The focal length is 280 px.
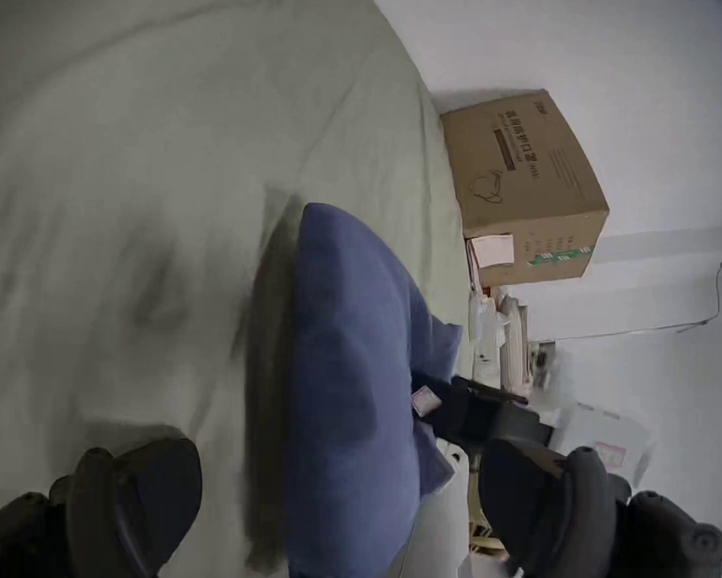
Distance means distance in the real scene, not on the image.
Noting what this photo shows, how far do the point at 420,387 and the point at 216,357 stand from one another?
0.532 ft

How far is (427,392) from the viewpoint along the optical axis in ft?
0.669

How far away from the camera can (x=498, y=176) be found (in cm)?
84.5

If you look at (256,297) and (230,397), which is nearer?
(230,397)

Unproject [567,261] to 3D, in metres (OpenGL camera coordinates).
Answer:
(0.813, 0.125, -0.934)

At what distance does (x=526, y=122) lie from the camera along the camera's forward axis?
33.41 inches

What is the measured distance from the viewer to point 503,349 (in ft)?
3.888

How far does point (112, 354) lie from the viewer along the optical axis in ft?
0.206

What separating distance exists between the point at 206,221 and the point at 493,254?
1.008 meters

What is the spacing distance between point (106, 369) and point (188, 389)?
32 millimetres

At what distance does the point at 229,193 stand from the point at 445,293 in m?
0.403

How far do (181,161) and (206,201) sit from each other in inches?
0.81

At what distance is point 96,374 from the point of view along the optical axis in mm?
57

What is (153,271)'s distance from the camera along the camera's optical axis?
0.080 metres

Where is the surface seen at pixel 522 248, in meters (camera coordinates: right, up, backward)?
(0.564, 0.150, -0.895)

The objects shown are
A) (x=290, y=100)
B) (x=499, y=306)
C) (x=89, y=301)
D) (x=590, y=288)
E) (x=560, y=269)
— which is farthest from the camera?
(x=590, y=288)

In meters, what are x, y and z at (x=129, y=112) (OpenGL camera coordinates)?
(-0.086, 0.071, -0.071)

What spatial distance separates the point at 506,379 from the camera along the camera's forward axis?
1.192m

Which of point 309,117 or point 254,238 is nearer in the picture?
point 254,238

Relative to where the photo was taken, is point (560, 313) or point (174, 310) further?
point (560, 313)

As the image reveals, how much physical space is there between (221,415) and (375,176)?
0.242 meters

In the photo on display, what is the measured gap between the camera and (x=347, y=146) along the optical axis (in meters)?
0.222

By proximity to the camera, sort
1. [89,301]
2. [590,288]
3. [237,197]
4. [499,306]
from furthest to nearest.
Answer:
[590,288] > [499,306] > [237,197] > [89,301]
